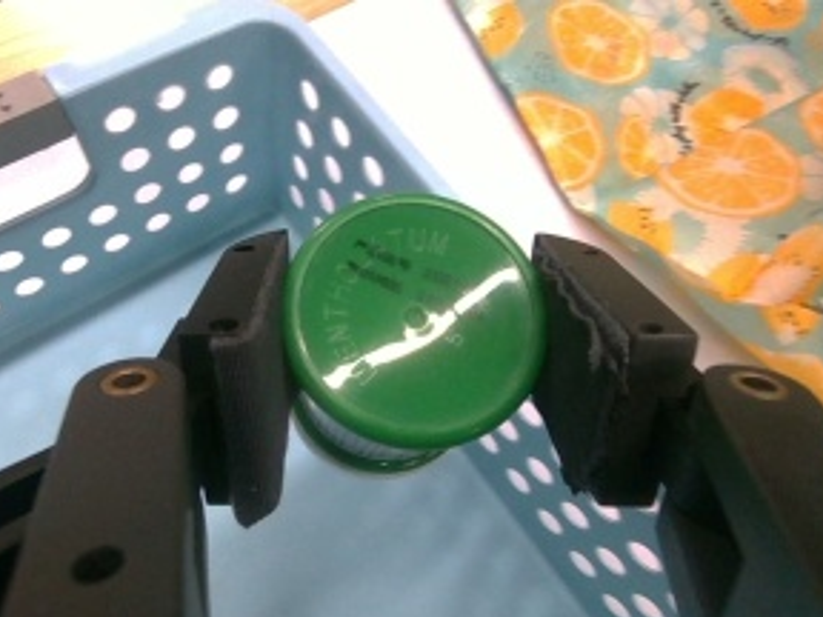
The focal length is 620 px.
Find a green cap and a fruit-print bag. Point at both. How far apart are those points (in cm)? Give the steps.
Green cap: pixel (412, 292), depth ≈ 8.7 cm
Fruit-print bag: pixel (807, 218), depth ≈ 21.6 cm
Difference across the image ≈ 15.2 cm
Depth difference = 21.6 − 8.7 = 12.9 cm
Straight-line distance = √(difference across the image² + depth difference²) = √(15.2² + 12.9²) = 19.9 cm
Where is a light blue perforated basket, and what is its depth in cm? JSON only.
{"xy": [235, 135], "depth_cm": 19.4}
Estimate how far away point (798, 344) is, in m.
0.214
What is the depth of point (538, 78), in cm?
26.9
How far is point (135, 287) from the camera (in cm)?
21.8
